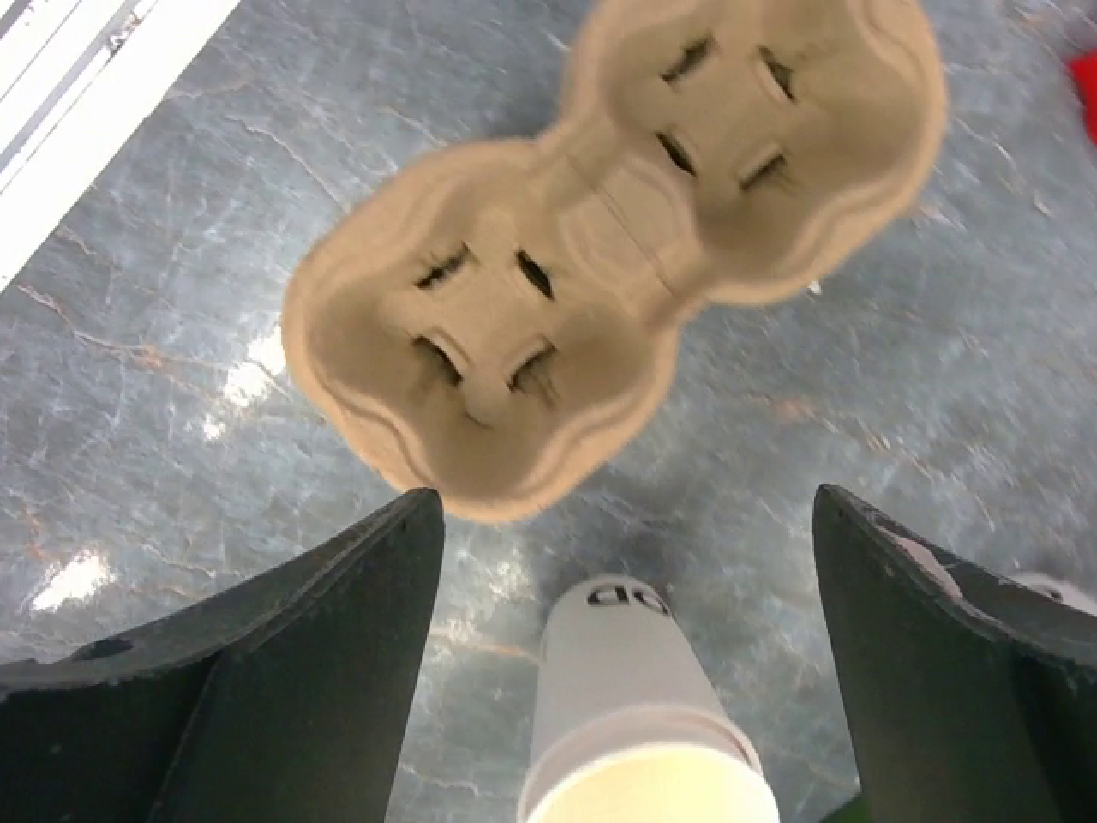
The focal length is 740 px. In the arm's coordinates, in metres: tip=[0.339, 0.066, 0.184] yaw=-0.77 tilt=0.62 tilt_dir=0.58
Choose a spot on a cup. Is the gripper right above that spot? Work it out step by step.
Cup: pixel (645, 755)
Spot straight below the gripper: (579, 387)
Error right in the picture: about 0.012 m
Error up in the picture: about -0.104 m
Picture right, in the arm's axes = (cos(yaw), sin(yaw)) = (cos(-0.77), sin(-0.77)) = (0.718, -0.696)
Picture up, in the arm's axes = (-sin(yaw), cos(yaw)) = (0.696, 0.718)
Move = error right * picture right + error up * picture up = 0.012 * (0.718, -0.696) + (-0.104) * (0.696, 0.718) = (-0.064, -0.083) m
Goal = tip + move = (0.339, 0.066) + (-0.064, -0.083) = (0.275, -0.017) m
Length of the move = sqrt((-0.064)^2 + (-0.083)^2) = 0.105 m
Lined up (within 0.02 m)? 0.105 >= 0.02, so no
